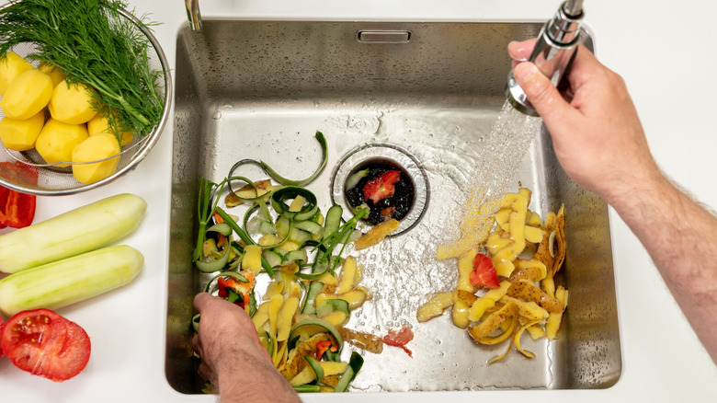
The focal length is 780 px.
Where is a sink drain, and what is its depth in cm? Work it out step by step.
Location: (376, 173)
Endpoints: (334, 169), (427, 200)
Size in pixels = sqrt((427 - 334)**2 + (200 - 169)**2) = 98 px
True size ~ 11.8 cm
Distance = focal length * true size / size in pixels = 780 * 11.8 / 98 = 93.9 cm
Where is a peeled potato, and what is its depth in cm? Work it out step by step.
Location: (60, 141)
Endpoints: (38, 152), (85, 127)
Size in pixels = sqrt((85 - 38)**2 + (152 - 127)**2) = 53 px
True size ~ 5.0 cm
Distance = focal length * true size / size in pixels = 780 * 5.0 / 53 = 73.6 cm
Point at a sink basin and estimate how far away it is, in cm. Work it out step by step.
Location: (390, 119)
Endpoints: (180, 30), (618, 354)
Size in pixels = sqrt((618 - 180)**2 + (354 - 30)**2) = 545 px
True size ~ 62.9 cm
Distance = focal length * true size / size in pixels = 780 * 62.9 / 545 = 90.0 cm
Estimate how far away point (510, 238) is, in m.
0.880
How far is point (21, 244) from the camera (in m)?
0.726
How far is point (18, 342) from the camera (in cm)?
69.2
